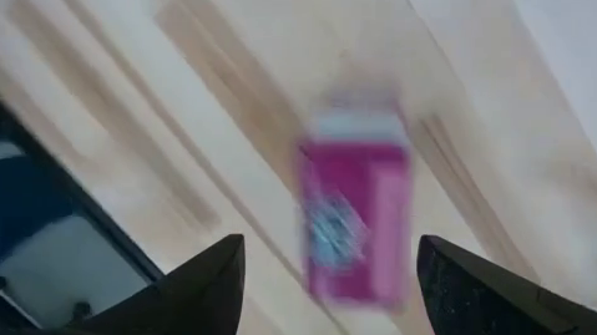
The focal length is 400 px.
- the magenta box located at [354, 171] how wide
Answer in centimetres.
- about 4 cm
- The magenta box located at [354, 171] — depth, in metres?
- about 0.15 m
